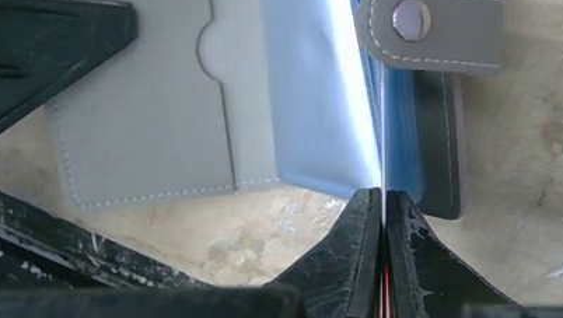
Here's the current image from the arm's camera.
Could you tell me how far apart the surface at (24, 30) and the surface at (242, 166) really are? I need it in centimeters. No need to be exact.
The surface at (24, 30) and the surface at (242, 166) are 8 centimeters apart.
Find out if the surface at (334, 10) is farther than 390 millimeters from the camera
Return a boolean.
False
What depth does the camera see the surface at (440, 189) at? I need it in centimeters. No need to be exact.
The distance between the lens and the surface at (440, 189) is 16 centimeters.
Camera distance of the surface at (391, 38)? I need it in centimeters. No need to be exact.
The surface at (391, 38) has a depth from the camera of 13 centimeters.
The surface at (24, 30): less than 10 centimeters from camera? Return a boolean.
False
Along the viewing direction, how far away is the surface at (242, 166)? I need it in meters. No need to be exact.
Along the camera's viewing axis, the surface at (242, 166) is 0.23 meters out.
